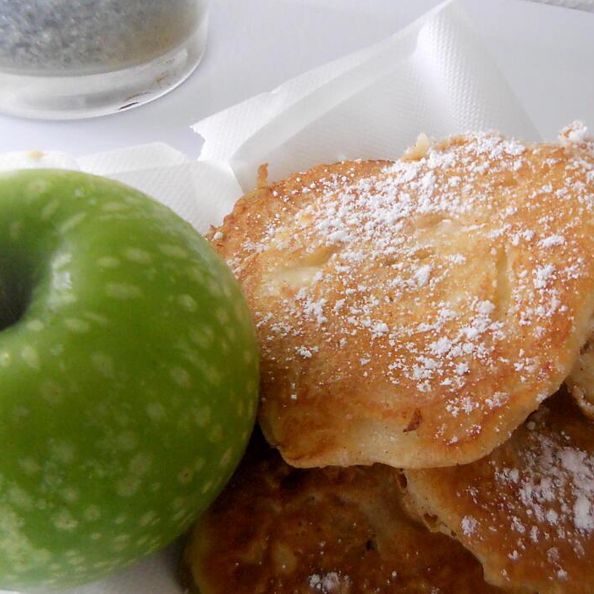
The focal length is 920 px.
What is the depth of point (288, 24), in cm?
38.7
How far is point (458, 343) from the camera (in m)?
0.189
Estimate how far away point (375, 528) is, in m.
0.211
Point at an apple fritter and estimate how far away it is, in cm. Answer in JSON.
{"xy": [428, 294], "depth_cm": 19.9}
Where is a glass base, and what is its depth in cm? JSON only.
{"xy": [70, 86], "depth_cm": 30.6}
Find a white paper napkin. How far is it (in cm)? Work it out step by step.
Pixel: (370, 102)
Opposite edges: (202, 151), (497, 69)
Size in the image = √((497 - 202)² + (151 - 69)²) = 306 px
Physical size ≈ 9.0 cm
Depth = focal length · physical size / size in the image = 920 · 9.0 / 306 = 27.1 cm
